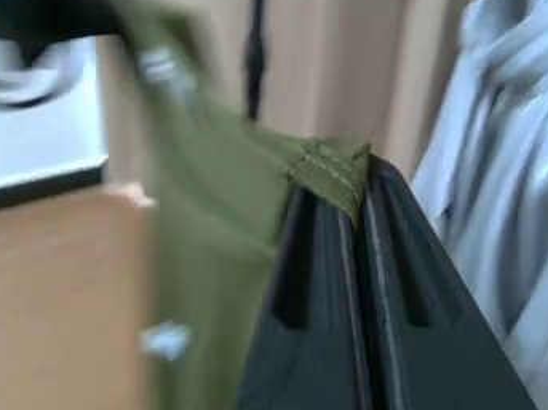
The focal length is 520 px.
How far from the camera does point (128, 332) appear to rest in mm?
1347

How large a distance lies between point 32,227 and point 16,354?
586 millimetres

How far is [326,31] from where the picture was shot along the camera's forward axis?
2.457ft

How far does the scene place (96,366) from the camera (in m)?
1.26

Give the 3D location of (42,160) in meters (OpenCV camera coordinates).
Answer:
(-0.838, -0.164, 1.934)

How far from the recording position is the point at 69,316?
140.8 cm

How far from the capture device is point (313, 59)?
2.548 ft

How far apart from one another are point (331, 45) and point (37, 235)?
1.34m

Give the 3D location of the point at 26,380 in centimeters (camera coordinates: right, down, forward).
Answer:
(-56.2, 40.0, 122.5)

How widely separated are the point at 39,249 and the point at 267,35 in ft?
3.96

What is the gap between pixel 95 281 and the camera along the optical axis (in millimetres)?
1531

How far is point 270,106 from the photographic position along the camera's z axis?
0.84m

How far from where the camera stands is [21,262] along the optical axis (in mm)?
1609

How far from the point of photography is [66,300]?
1458 millimetres

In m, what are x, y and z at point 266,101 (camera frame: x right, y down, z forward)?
(-0.011, -0.170, 0.842)
